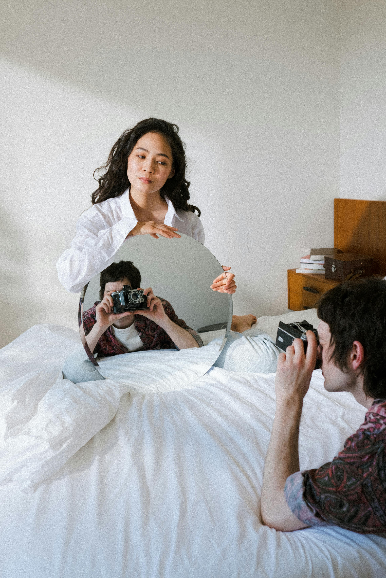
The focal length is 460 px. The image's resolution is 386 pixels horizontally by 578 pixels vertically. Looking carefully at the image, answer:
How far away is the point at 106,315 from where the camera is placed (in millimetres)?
1472

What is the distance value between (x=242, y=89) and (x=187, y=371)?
6.50 ft

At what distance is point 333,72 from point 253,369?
7.35 ft

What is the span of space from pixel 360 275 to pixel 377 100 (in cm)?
101

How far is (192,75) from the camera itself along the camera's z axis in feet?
8.90

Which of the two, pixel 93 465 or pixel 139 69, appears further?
pixel 139 69

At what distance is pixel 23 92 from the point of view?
8.23ft

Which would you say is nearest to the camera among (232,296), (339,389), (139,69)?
(339,389)

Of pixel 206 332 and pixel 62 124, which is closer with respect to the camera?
pixel 206 332

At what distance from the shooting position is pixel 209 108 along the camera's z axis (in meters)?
2.78

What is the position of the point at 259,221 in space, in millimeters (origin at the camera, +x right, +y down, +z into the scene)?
(430, -442, 3012)

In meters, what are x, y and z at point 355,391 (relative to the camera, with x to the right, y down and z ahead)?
(0.35, 0.22, 0.99)

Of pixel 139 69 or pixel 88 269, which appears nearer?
pixel 88 269

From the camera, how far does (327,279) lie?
275 cm

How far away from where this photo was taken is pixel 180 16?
2.65 m

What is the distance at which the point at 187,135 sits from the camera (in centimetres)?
279

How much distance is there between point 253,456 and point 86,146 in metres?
2.09

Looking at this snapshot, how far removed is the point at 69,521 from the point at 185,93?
2.43 metres

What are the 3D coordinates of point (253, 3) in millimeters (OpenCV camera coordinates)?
(361, -1709, 2760)

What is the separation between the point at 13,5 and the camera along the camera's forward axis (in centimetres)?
242

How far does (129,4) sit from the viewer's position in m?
2.56

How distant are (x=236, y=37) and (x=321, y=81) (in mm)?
617

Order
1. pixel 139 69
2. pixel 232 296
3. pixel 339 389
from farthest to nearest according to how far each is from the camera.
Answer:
pixel 139 69 → pixel 232 296 → pixel 339 389
